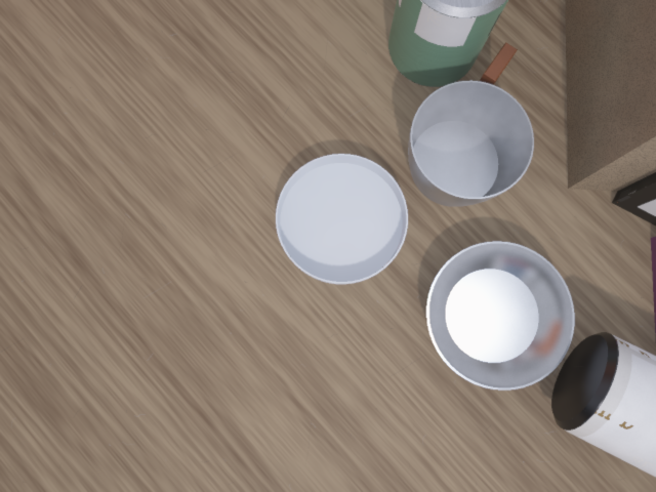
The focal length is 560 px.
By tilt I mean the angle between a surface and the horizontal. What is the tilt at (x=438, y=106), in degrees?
about 82 deg

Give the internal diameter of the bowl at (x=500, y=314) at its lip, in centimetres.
about 10 cm

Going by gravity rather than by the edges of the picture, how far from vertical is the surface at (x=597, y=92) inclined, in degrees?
about 0 deg

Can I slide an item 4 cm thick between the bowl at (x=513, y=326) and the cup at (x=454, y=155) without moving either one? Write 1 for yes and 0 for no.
0

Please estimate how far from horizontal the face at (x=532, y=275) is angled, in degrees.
about 44 deg

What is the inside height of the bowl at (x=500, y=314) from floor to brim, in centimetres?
about 2 cm

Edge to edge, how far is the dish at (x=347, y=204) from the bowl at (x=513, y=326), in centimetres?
about 3 cm

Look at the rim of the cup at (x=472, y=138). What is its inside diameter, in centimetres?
about 8 cm

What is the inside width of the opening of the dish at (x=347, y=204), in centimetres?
about 10 cm

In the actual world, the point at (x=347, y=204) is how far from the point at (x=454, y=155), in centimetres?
about 9 cm

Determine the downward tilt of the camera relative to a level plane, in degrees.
about 81 deg

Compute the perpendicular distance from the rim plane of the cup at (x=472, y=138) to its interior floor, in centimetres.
about 5 cm

